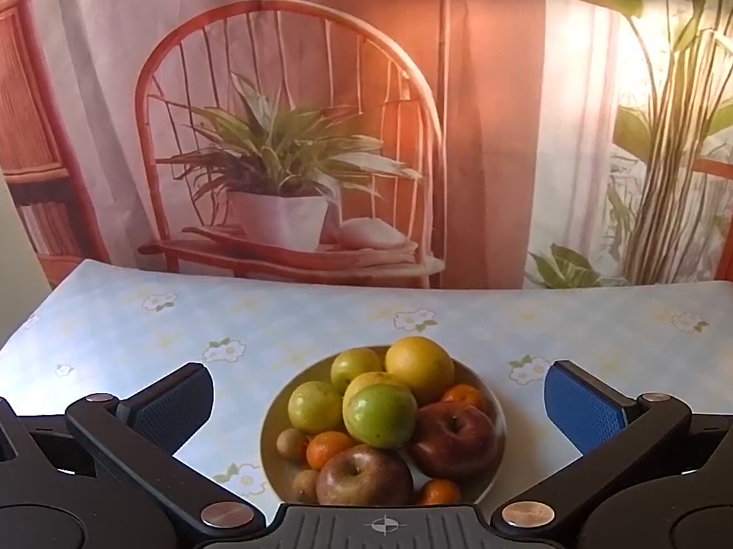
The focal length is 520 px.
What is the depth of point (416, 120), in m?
0.56
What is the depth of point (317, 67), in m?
0.54
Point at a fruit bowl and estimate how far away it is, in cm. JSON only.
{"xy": [278, 472], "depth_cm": 36.1}
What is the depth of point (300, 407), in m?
0.39
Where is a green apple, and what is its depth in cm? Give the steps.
Pixel: (381, 413)
Opposite edges: (346, 407), (414, 422)
Size in pixels = sqrt((414 - 346)**2 + (422 - 407)**2) = 70 px
Physical size ~ 5.1 cm
Distance from the camera = focal length * physical size / size in pixels = 520 * 5.1 / 70 = 37.9 cm
